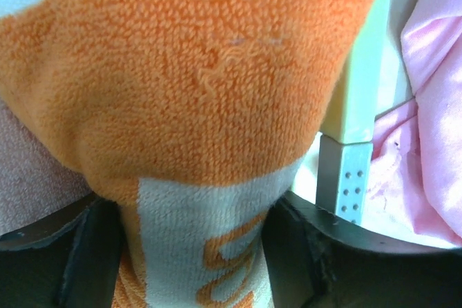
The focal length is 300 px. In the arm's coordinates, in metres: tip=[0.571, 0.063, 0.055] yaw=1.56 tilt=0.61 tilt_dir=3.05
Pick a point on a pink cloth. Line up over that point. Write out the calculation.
Pink cloth: at (440, 114)
Spot straight below the gripper: (192, 181)
Gap right in the picture ≈ 0.131 m
Gap up in the picture ≈ 0.031 m
Picture right, in the arm's axes = (cos(yaw), sin(yaw)) = (cos(1.56), sin(1.56)) = (0.011, 1.000)
Picture up, in the arm's axes = (-sin(yaw), cos(yaw)) = (-1.000, 0.011)
Move = gap right · picture right + gap up · picture up = 0.131 · (0.011, 1.000) + 0.031 · (-1.000, 0.011) = (-0.030, 0.131) m
New position = tip + move = (0.571, 0.063) + (-0.030, 0.131) = (0.541, 0.194) m
Distance to move = √((-0.030)² + 0.131²) = 0.134 m
Lined up already (within 0.02 m)? 0.134 ≥ 0.02, so no
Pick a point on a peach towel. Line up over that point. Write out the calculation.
Peach towel: at (171, 101)
Spot straight below the gripper: (192, 181)
Gap right in the picture ≈ -0.010 m
Gap up in the picture ≈ 0.048 m
Picture right, in the arm's axes = (cos(yaw), sin(yaw)) = (cos(1.56), sin(1.56)) = (0.011, 1.000)
Picture up, in the arm's axes = (-sin(yaw), cos(yaw)) = (-1.000, 0.011)
Move = gap right · picture right + gap up · picture up = -0.010 · (0.011, 1.000) + 0.048 · (-1.000, 0.011) = (-0.048, -0.009) m
New position = tip + move = (0.571, 0.063) + (-0.048, -0.009) = (0.523, 0.054) m
Distance to move = √((-0.048)² + (-0.009)²) = 0.049 m
Lined up already (within 0.02 m)? 0.049 ≥ 0.02, so no
